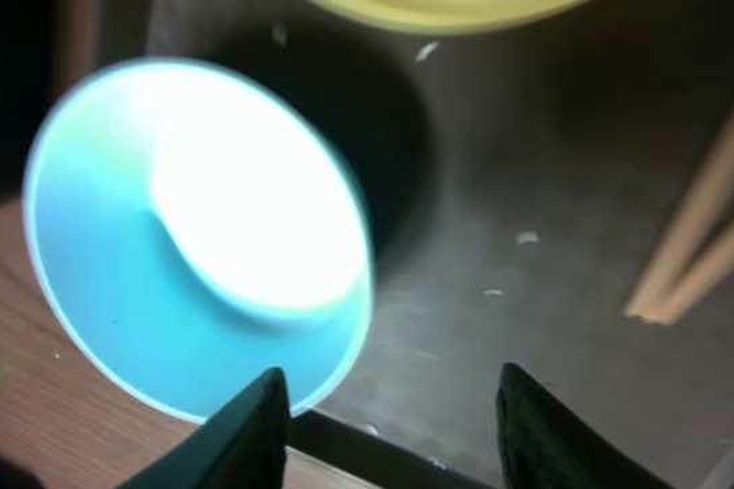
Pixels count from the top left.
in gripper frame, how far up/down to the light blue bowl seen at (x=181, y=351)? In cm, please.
down: 4.0 cm

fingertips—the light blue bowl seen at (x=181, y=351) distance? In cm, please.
11.2 cm

